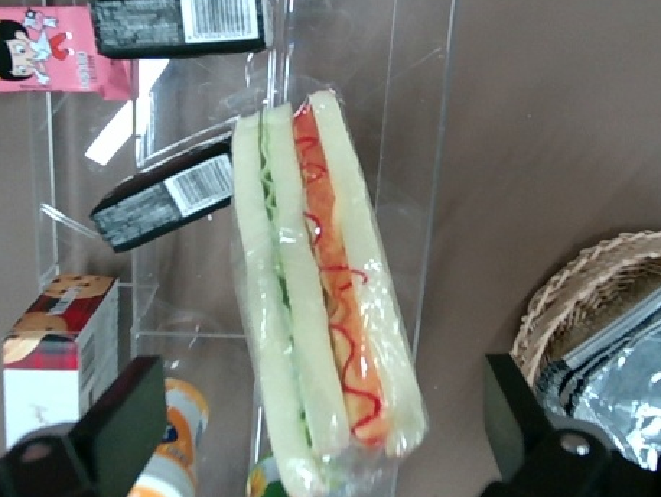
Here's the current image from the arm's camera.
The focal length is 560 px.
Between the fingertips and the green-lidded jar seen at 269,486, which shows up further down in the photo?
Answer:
The green-lidded jar seen at 269,486 is further down in the photo.
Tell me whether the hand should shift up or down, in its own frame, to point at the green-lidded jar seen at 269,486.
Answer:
Move the gripper down.
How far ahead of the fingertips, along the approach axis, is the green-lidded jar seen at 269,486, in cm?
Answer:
About 10 centimeters along the axis.
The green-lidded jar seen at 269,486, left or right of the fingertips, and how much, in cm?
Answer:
It's 4 centimeters to the left.
